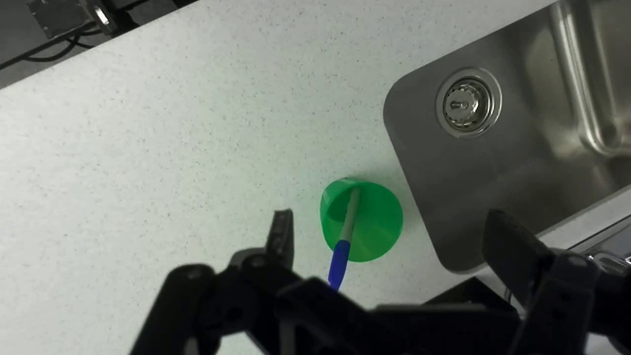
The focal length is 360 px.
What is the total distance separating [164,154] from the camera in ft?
1.217

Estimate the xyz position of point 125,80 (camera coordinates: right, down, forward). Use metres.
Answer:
(-0.186, -0.095, 0.351)

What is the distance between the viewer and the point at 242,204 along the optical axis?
1.300ft

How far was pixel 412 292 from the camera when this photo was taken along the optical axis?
1.497ft

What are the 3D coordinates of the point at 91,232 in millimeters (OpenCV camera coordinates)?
(-234, 55, 374)

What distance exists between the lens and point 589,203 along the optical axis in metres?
0.485

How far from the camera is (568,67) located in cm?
44.8

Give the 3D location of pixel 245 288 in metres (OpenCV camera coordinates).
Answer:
(-0.022, 0.033, 0.111)

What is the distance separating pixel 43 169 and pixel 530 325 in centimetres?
42.0

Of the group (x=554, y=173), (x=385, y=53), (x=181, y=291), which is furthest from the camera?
(x=554, y=173)

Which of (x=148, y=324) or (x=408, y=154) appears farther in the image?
(x=408, y=154)

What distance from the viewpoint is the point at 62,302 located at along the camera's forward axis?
0.383 metres

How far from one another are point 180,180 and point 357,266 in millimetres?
225

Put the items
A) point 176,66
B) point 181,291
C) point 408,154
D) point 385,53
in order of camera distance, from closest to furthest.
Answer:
point 181,291 < point 176,66 < point 385,53 < point 408,154

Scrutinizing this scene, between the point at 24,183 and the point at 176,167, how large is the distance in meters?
0.142

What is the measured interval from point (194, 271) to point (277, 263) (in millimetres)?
25

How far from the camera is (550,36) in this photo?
43.8 centimetres

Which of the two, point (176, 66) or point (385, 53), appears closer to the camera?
point (176, 66)

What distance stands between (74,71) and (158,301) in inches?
13.23

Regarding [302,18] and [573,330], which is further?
[302,18]

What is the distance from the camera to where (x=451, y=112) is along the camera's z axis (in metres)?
0.432

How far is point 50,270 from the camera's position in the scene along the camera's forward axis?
0.374 m

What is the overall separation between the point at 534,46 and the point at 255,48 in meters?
0.336
